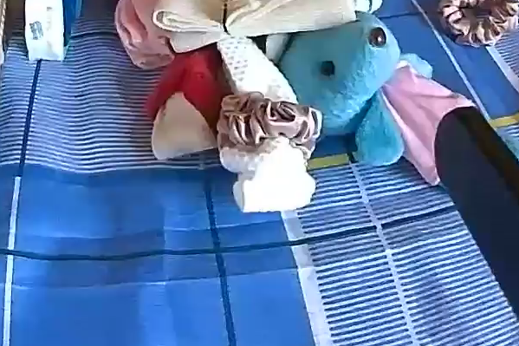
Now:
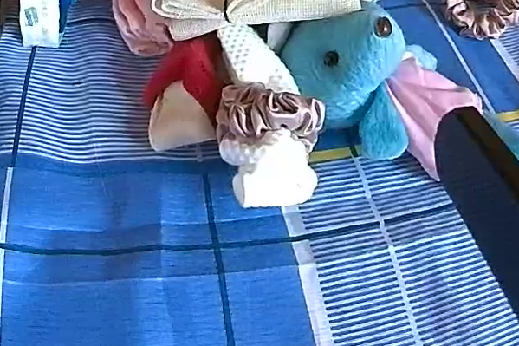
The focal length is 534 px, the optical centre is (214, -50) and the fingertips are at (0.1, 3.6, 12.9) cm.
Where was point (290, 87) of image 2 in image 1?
[288, 96]
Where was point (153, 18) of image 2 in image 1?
[155, 31]
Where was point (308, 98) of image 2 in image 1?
[305, 107]
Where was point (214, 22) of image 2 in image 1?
[213, 34]
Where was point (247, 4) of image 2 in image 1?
[245, 17]
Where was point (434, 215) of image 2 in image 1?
[430, 218]
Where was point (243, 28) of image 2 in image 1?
[242, 39]
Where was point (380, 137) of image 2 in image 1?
[376, 143]
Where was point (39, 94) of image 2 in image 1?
[44, 107]
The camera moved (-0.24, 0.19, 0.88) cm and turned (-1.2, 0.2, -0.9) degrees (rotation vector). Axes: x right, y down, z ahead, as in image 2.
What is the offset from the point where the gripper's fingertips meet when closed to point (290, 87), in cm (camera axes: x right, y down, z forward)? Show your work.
In image 1: (288, 96)
Lens distortion: small
With the camera's turn undone = (288, 96) rotated by (1.2, -0.2, 0.9) degrees = (283, 85)
Shift in x = 283 − 290 = -7 px, too small to triangulate
Estimated depth ≈ 25.9 cm
Right of the camera ≈ 3.8 cm
Down from the camera ≈ 6.8 cm
Offset = (right, down, depth) − fingertips = (3.8, 6.8, 25.9) − (0.1, 3.6, 12.9) = (3.7, 3.2, 13.0) cm
Is that point where the fingertips would close? no
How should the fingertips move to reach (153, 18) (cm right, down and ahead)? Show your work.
In image 1: (155, 31)
Lens distortion: small
With the camera's turn undone = (155, 31) rotated by (1.2, -0.2, 0.9) degrees = (152, 19)
Shift in x = 152 − 153 = -1 px, too small to triangulate
Estimated depth ≈ 30.6 cm
Right of the camera = (x − centre x) × depth ÷ focal length = (153 − 214) × 30.6 ÷ 534 = -3.5 cm
Down from the camera = (y − centre y) × depth ÷ focal length = (18 − (-50)) × 30.6 ÷ 534 = 3.9 cm
Offset = (right, down, depth) − fingertips = (-3.5, 3.9, 30.6) − (0.1, 3.6, 12.9) = (-3.6, 0.3, 17.7) cm
Is that point where the fingertips would close? no
